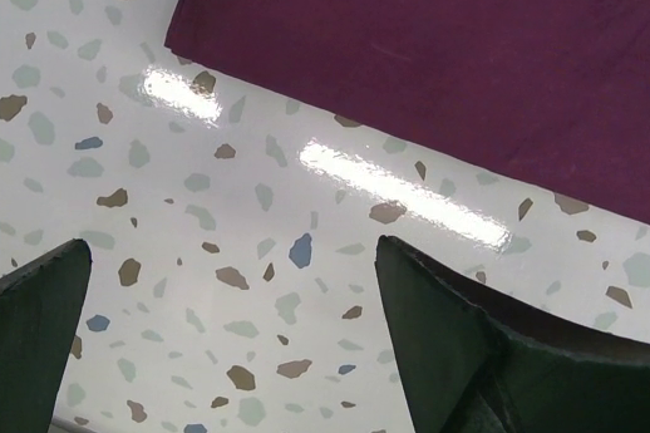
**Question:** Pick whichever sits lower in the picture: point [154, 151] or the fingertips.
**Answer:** the fingertips

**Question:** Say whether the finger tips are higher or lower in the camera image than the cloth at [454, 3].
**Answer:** lower

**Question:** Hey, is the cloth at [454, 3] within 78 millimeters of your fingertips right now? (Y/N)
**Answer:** N

